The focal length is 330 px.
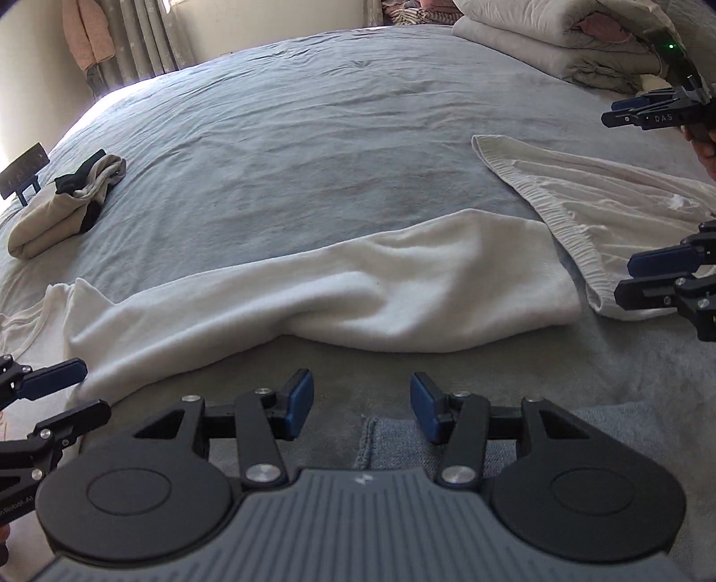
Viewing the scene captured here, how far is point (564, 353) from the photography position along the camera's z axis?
17.2 centimetres

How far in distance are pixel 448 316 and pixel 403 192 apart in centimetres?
14.0

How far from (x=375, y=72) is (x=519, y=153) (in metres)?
0.382

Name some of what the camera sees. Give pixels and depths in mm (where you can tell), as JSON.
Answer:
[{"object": "stand", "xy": [23, 173]}, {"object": "elastic hem", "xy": [561, 221], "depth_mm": 232}]

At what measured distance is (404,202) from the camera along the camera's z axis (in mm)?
267

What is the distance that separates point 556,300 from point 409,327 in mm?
92

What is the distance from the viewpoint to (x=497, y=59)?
0.623 m

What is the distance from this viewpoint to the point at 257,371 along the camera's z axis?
0.596ft

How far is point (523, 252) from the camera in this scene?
0.197m

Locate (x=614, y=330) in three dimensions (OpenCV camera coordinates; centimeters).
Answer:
(17.2, 2.3, 17.6)

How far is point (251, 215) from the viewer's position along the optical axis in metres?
0.274

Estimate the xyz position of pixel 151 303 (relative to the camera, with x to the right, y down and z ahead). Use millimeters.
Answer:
(-154, 5, 209)

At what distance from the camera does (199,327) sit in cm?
18.3

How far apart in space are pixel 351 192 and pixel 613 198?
0.898ft

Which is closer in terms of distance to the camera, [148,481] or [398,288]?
[148,481]

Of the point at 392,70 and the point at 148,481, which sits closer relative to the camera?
the point at 148,481

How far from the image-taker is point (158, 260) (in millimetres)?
252

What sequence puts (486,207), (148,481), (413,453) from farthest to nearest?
1. (486,207)
2. (413,453)
3. (148,481)
